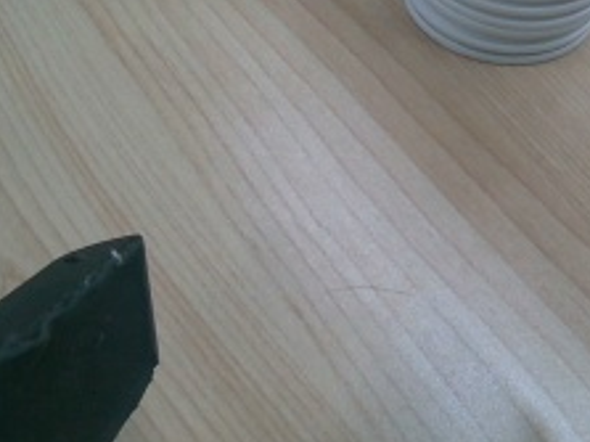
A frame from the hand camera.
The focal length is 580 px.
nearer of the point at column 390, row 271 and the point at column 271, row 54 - The point at column 390, row 271.
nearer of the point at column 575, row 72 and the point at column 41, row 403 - The point at column 41, row 403.
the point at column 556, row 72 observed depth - 18.3 centimetres.
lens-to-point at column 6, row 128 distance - 19.0 centimetres.
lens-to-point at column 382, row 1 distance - 20.6 centimetres.
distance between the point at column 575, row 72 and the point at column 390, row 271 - 9.8 centimetres.
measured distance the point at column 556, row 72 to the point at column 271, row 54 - 9.7 centimetres.
